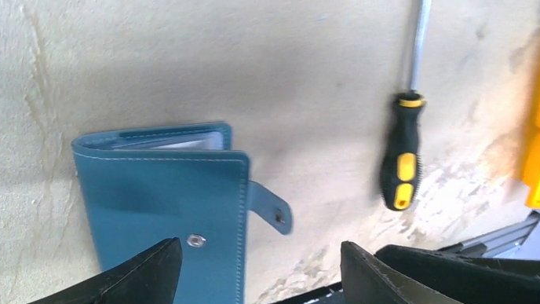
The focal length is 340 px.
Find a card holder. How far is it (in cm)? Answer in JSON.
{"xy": [167, 186], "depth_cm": 15.2}
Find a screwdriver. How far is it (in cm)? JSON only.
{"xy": [400, 166], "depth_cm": 26.1}
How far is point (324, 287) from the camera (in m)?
0.354
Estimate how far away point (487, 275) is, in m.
0.147
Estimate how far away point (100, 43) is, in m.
0.136
